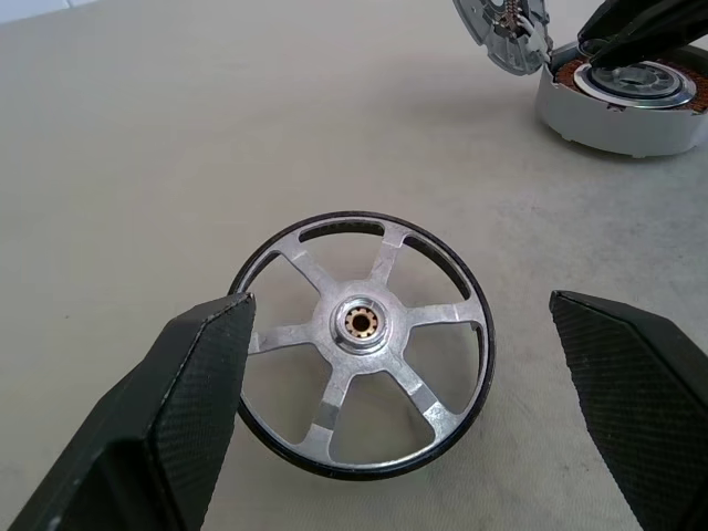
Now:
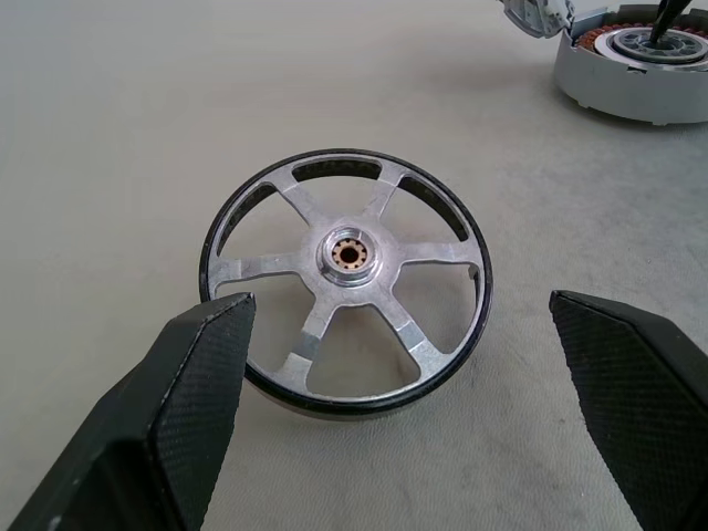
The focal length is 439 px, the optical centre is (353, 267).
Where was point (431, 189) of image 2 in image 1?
[432, 248]
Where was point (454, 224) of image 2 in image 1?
[454, 278]
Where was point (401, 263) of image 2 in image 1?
[409, 327]
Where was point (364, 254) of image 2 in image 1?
[375, 322]
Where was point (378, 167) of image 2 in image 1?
[381, 228]
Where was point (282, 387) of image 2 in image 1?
[306, 458]
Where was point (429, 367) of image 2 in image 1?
[443, 429]
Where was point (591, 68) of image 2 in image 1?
[572, 105]
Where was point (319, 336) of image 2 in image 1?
[338, 405]
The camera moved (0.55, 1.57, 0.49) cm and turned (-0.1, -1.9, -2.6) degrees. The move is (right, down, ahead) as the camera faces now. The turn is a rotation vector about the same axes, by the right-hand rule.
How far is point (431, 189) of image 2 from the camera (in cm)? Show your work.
Match in image 1: (432, 248)
Lens distortion: small
Corrected for the turn = (432, 248) rotated by (0.1, 1.9, 2.6) degrees = (448, 251)
Disparity in y = 251 - 189 = 62 px
Pixels from centre = 251 - 267 = -16 px
Depth = (focal length * move down - pixels from centre * move ahead) / disparity = (439 * 1.57 - (-16) * 0.49) / 62 = (689.23 - (-7.84)) / 62 = 697.07 / 62 = 11.2 cm
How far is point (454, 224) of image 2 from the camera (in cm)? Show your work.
Match in image 1: (454, 278)
Lens distortion: small
Corrected for the turn = (454, 278) rotated by (0.1, 1.9, 2.6) degrees = (469, 282)
Disparity in y = 282 - 224 = 58 px
Pixels from centre = 282 - 267 = 15 px
Depth = (focal length * move down - pixels from centre * move ahead) / disparity = (439 * 1.57 - 15 * 0.49) / 58 = (689.23 - 7.35) / 58 = 681.88 / 58 = 11.8 cm
